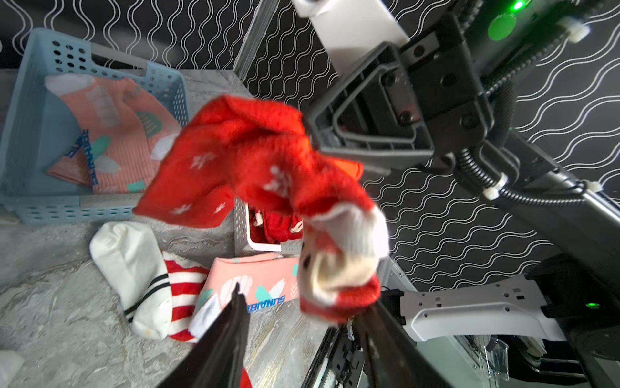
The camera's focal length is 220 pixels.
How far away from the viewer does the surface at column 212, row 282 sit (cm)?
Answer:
The surface at column 212, row 282 sits 31.1 cm from the camera.
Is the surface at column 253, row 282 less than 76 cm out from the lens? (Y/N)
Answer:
Y
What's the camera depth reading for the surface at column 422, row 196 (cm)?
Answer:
The estimated depth of the surface at column 422, row 196 from the camera is 59.4 cm.
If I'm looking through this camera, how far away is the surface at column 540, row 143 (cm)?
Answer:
The depth of the surface at column 540, row 143 is 42.7 cm.
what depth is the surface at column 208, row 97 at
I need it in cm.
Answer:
The surface at column 208, row 97 has a depth from the camera of 60.7 cm.
